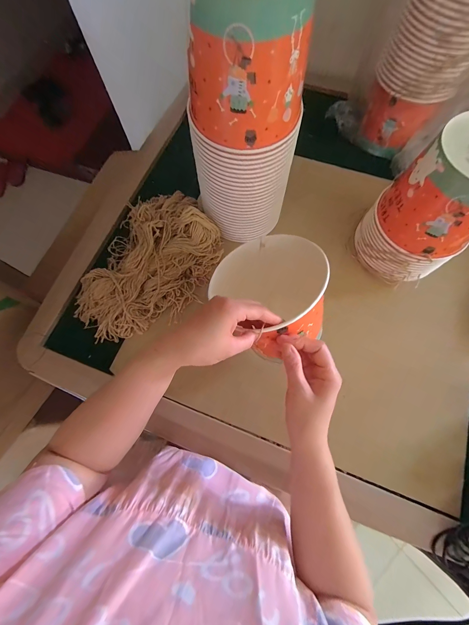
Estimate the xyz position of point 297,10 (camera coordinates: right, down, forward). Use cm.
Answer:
(5.8, -28.0, 23.8)

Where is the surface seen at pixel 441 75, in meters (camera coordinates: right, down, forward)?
(0.353, -0.406, 0.440)

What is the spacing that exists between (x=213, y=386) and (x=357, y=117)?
2.208ft

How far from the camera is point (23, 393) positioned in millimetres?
632

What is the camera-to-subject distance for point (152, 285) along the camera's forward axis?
0.471 meters

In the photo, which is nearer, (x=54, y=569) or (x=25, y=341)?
(x=54, y=569)

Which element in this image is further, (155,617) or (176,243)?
(176,243)

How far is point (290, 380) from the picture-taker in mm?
286

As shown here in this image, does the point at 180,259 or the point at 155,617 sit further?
the point at 180,259

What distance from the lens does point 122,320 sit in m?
0.464

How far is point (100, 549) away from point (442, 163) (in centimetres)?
55.8

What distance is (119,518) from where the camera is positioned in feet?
0.851

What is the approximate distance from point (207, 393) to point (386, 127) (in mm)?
666

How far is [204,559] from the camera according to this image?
25.6 cm

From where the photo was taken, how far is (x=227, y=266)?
38.0 centimetres

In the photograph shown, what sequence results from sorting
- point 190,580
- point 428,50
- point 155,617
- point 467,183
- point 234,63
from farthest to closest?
point 428,50 → point 467,183 → point 234,63 → point 190,580 → point 155,617

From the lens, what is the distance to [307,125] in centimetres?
70.4

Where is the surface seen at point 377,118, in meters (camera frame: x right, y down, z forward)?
(0.308, -0.418, 0.555)

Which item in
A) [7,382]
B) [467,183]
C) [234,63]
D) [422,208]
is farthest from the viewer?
[7,382]

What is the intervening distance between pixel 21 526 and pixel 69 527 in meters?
0.038

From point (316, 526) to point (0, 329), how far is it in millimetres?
637

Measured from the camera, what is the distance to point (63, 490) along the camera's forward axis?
26.5cm

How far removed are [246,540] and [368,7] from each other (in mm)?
875
